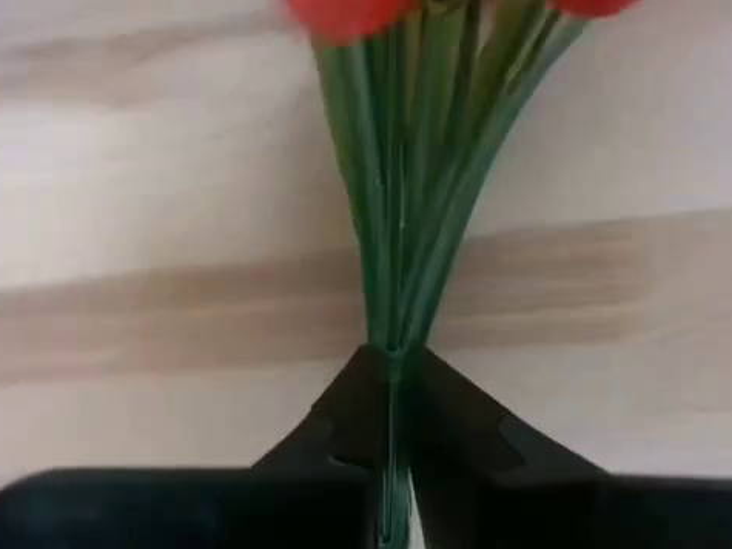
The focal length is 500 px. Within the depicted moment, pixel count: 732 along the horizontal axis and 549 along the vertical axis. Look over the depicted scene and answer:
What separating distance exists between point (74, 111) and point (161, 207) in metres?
0.024

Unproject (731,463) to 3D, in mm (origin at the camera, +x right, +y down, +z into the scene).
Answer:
(86, 44, 117)

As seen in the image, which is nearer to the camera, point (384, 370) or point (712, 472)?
point (384, 370)

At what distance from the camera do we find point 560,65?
0.309 ft

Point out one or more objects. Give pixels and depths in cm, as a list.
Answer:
- red flower sprig [387, 227]: 9.8 cm

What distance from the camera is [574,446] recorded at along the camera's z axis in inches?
4.50

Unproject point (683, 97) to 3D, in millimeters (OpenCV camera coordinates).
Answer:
(61, -34, 97)

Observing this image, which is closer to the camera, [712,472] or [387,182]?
[387,182]

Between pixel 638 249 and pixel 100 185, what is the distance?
0.363ft

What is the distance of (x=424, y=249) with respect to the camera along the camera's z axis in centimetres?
9.9

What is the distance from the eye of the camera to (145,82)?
3.64 inches

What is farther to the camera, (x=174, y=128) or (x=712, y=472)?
(x=712, y=472)

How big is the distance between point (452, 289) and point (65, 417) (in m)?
0.091

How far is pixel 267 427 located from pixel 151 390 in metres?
0.027

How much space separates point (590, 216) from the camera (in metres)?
0.102

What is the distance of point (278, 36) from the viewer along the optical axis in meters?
0.091

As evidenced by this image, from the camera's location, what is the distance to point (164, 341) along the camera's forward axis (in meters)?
0.105

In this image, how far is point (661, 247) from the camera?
0.340 ft
